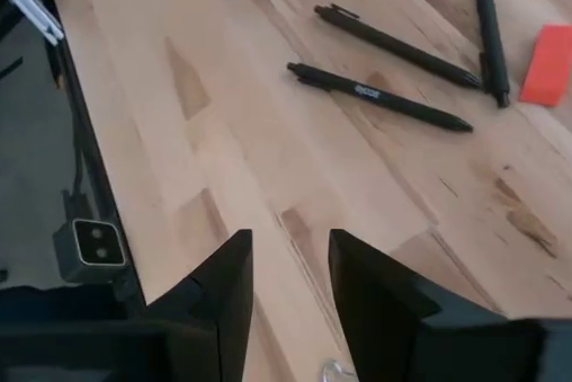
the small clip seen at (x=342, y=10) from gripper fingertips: 239 millimeters.
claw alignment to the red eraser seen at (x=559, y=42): 161 millimeters right and 56 millimeters up.
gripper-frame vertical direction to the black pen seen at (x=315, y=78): Up.
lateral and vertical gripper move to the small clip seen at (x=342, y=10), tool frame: 53 millimeters right and 79 millimeters up.
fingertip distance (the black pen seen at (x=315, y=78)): 197 millimeters.
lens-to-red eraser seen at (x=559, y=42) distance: 209 millimeters.
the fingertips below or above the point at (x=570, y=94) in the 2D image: Below.
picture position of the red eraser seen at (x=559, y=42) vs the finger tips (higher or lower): Higher.
